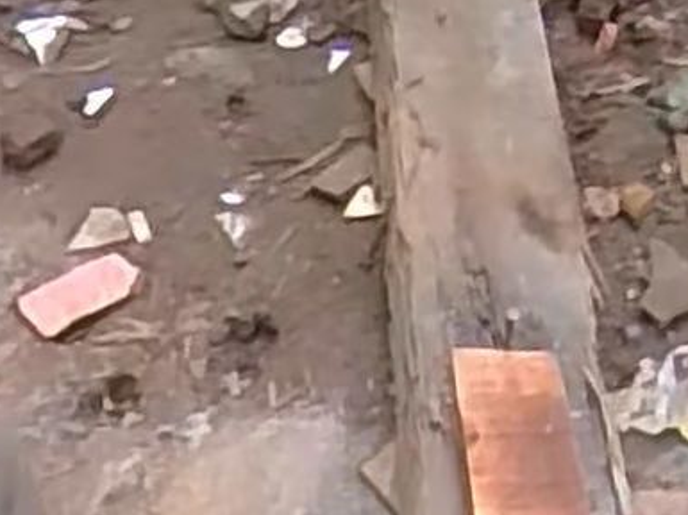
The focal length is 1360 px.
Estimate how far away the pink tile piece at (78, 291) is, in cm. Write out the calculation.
Opposite edges: (26, 325), (135, 265)
True span: about 8.4 cm
Span in the image = sqrt((135 - 26)^2 + (325 - 265)^2) = 124 px
Distance from the camera = focal length * true span / span in the image = 1360 * 8.4 / 124 = 92.1 cm
